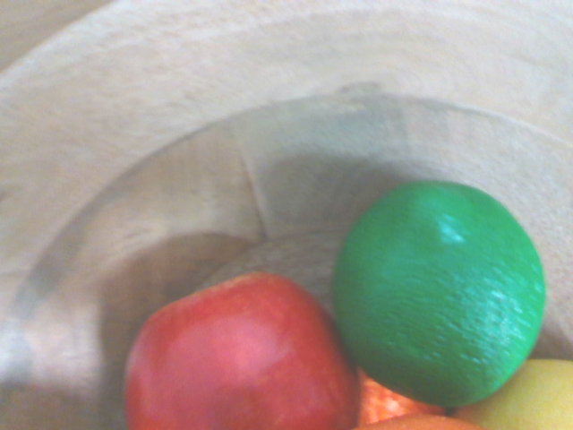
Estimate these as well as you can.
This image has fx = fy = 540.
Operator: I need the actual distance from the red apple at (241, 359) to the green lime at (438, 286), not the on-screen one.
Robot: approximately 0.062 m
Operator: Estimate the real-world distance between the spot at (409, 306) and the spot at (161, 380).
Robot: approximately 0.079 m
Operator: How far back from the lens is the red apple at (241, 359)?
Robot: approximately 0.163 m
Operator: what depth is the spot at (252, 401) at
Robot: approximately 0.161 m
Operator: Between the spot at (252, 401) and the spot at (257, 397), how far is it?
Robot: approximately 0.002 m
